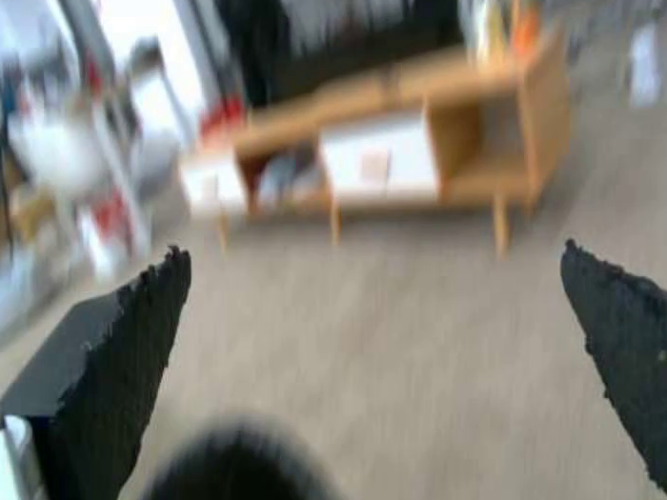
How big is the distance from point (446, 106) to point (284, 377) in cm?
75.3

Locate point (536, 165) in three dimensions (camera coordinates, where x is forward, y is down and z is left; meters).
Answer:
(1.155, -0.160, -0.512)

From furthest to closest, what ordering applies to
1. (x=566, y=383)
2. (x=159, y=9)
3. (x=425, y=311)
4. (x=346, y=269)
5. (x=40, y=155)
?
(x=159, y=9) > (x=40, y=155) > (x=346, y=269) > (x=425, y=311) > (x=566, y=383)

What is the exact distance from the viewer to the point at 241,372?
4.736 feet

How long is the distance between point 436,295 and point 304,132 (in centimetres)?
65.8

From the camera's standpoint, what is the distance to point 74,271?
296.3 cm

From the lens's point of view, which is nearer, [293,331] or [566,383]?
[566,383]

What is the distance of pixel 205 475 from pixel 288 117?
1595mm

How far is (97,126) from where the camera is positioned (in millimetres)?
2595

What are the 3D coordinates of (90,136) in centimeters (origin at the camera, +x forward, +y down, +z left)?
(263.2, -47.5, 134.7)

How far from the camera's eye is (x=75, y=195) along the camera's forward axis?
2.67 m

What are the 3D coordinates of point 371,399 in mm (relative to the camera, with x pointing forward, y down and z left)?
(1111, 270, -94)

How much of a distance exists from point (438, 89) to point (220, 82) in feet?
10.11

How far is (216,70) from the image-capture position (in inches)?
156.29

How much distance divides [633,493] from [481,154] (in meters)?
0.92

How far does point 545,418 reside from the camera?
34.08 inches

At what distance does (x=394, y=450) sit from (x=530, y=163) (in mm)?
633

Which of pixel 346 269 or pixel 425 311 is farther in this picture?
pixel 346 269

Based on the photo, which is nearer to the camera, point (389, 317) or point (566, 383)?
point (566, 383)

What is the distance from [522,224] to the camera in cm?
140.3

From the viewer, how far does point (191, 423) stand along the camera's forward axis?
4.400 ft

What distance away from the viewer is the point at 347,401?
1.14 m

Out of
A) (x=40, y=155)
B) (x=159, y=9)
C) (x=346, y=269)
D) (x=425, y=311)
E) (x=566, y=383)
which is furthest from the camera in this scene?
(x=159, y=9)
